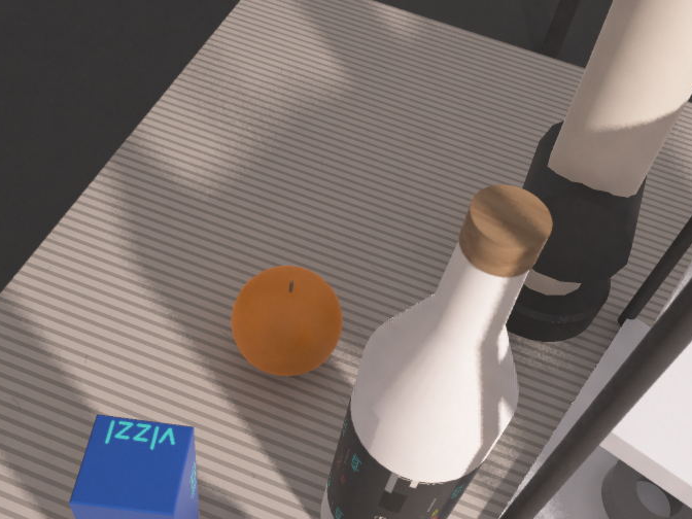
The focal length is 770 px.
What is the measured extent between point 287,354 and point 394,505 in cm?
15.1

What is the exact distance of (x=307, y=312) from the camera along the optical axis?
1.701 feet

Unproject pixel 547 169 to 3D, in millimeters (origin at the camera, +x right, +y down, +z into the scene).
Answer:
(139, -62, 535)

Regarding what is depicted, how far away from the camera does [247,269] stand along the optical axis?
620mm

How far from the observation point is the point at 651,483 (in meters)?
0.537

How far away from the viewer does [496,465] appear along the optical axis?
1.780 feet

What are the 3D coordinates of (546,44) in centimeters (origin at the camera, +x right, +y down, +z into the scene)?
(51.0, -54.6, 196.5)

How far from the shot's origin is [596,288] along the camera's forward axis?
60.8 cm

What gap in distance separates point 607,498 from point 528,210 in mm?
318

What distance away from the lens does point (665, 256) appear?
56.6 cm

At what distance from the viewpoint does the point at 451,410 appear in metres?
0.331

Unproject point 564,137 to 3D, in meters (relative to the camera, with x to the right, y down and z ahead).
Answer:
(0.144, -0.080, 0.509)

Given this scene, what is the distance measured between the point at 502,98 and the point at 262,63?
0.812 feet

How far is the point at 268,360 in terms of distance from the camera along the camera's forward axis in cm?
52.4

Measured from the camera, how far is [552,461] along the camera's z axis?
0.305 meters

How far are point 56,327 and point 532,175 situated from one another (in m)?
0.361

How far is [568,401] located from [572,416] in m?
0.023

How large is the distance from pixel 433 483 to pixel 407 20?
2.017ft
